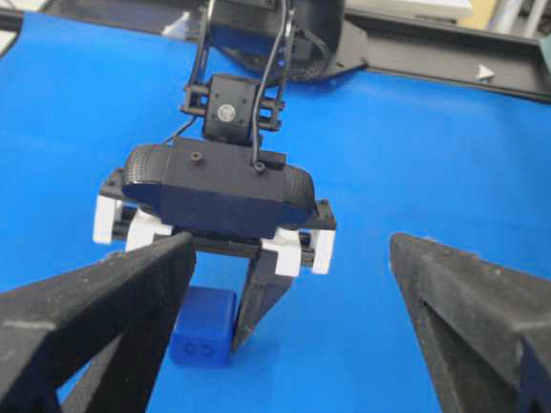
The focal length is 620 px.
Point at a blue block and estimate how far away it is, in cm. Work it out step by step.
Position in the image: (201, 342)
Opposite edges: (197, 366), (208, 288)
Span in the image = √((208 - 197)² + (366 - 288)²) = 79 px
Actual span ≈ 5.3 cm
Depth = focal length · actual span / span in the image = 620 · 5.3 / 79 = 41.6 cm
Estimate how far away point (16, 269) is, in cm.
45.6
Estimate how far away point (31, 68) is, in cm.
65.3
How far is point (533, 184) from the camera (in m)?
0.665
